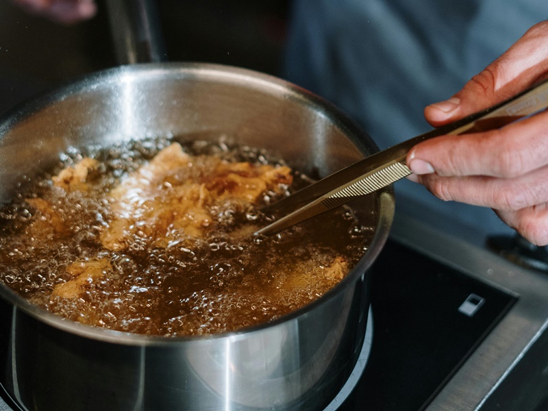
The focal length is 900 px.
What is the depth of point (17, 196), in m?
0.428
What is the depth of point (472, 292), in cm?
43.9
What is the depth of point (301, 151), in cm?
46.3
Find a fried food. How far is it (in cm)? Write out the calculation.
Location: (183, 198)
Endpoints: (102, 232), (288, 168)
Size in the image = √((288 - 102)² + (232 - 168)²) = 197 px
Actual size ≈ 9.5 cm
Distance from the camera = focal length × actual size / size in the image = 900 × 9.5 / 197 = 43.4 cm
